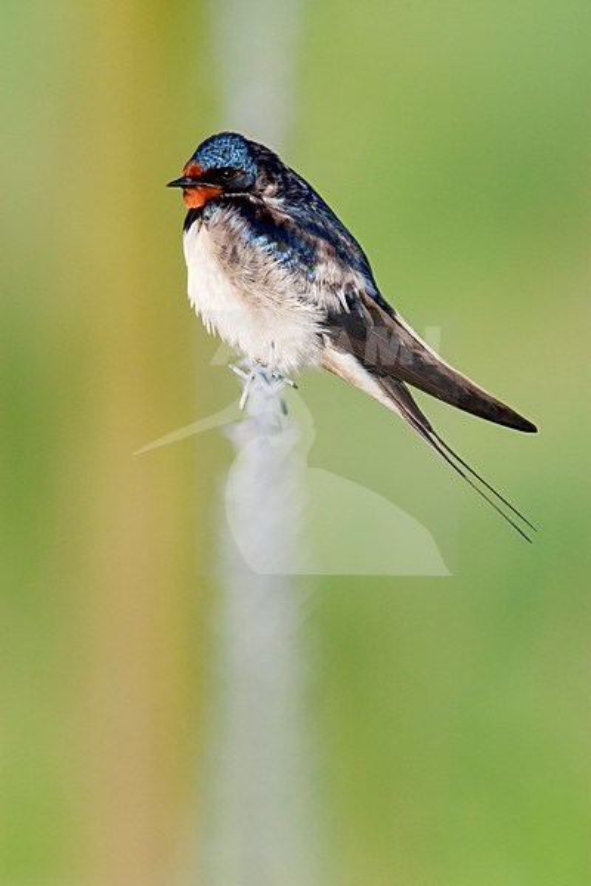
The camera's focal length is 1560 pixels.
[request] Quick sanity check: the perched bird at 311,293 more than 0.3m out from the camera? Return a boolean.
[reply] true
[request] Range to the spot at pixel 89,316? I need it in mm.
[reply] Its depth is about 532mm.
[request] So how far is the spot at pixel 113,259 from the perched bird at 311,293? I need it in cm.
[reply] They're about 7.1cm apart.
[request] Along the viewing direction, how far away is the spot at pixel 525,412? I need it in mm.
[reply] Somewhere near 528mm.
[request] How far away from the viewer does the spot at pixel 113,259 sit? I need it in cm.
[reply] Roughly 52.9cm.
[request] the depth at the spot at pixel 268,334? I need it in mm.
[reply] It's roughly 515mm from the lens.
